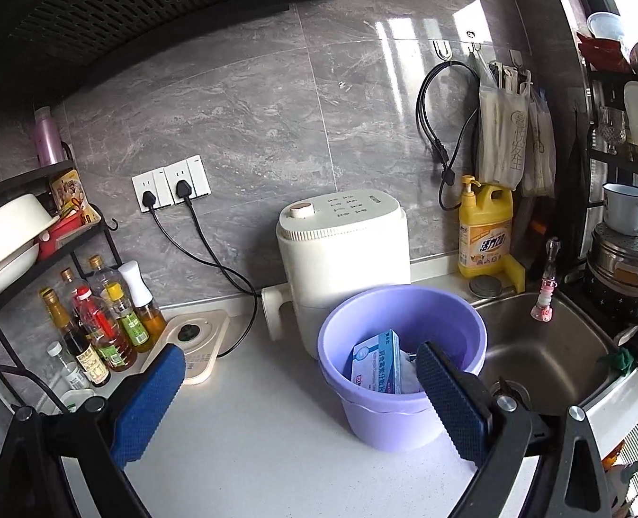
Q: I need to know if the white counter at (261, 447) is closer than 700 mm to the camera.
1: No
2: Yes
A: 2
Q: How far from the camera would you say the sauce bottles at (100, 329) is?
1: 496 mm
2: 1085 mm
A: 1
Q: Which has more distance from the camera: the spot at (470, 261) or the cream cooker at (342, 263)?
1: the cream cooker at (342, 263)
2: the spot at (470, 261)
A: 2
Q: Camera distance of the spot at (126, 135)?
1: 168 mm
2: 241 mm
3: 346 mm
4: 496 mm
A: 4
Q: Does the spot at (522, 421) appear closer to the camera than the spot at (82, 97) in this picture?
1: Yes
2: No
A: 1
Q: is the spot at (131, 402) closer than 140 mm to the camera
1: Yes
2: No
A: 1
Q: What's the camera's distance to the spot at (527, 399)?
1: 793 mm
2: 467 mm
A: 2
